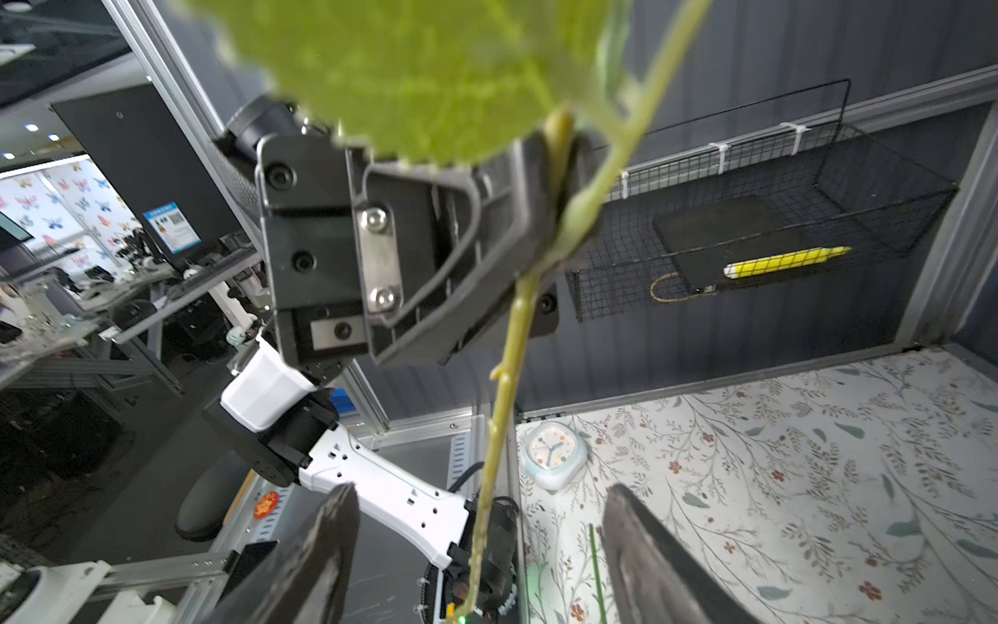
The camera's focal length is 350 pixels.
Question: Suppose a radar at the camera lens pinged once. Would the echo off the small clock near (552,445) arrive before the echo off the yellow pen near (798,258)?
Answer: no

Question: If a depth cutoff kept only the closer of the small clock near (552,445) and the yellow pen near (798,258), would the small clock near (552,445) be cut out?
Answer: yes

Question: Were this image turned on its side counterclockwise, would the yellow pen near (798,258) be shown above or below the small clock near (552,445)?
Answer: above

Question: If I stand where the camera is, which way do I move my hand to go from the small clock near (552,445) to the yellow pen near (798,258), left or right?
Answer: right

